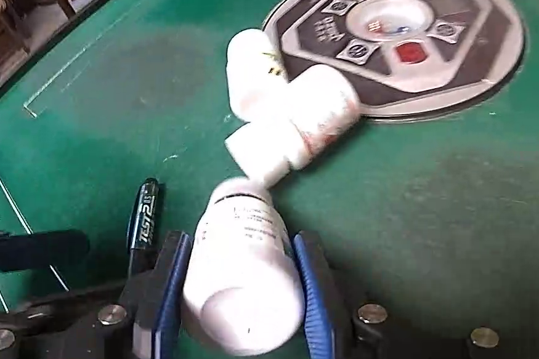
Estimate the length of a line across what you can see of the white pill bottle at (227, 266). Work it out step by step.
True span ≈ 2.9 cm
Edge pixels: (188, 266), (295, 266)
Apparent span = 295 − 188 = 107 px
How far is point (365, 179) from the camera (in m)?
0.172
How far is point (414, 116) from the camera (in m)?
0.184
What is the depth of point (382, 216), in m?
0.156
